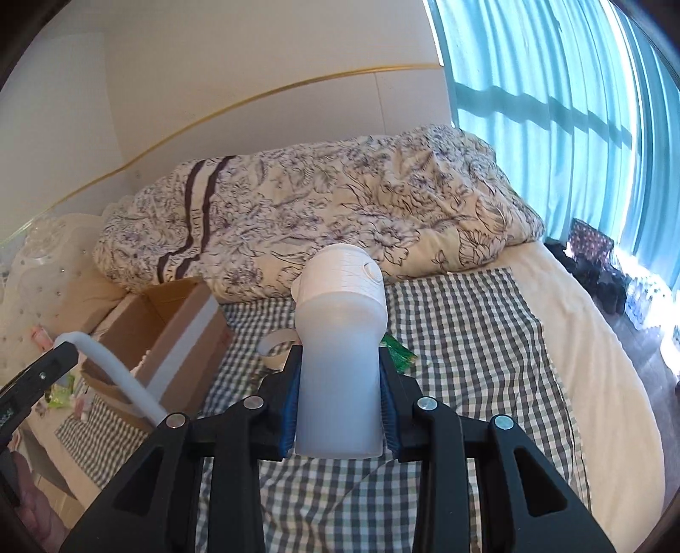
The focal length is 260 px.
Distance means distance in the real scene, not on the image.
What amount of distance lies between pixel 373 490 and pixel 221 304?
55.5 centimetres

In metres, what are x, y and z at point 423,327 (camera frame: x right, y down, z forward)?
(0.143, 0.071, 0.433)

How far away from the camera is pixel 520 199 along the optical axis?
1.829ft

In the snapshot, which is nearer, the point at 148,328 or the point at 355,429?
the point at 355,429

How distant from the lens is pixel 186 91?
3.232 ft

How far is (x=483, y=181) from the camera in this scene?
1.790 feet

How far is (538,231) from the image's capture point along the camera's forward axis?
0.53m

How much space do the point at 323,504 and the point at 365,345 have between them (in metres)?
0.27

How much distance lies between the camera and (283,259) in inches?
22.88

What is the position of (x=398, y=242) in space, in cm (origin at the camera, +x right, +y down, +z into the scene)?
(12.0, -9.0, 52.9)

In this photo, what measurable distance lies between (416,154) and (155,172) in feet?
5.21

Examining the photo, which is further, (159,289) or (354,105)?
(354,105)

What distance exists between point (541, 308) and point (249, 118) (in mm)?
1404

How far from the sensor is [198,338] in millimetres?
402

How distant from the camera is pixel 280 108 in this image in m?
1.04

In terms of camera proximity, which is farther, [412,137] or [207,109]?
[207,109]

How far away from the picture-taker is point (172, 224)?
0.84 metres

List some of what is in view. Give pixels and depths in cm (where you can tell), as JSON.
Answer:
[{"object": "frosted bottle", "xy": [340, 383], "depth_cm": 8.9}, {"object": "white cap", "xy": [344, 272], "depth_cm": 11.4}, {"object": "strip", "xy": [120, 376]}]
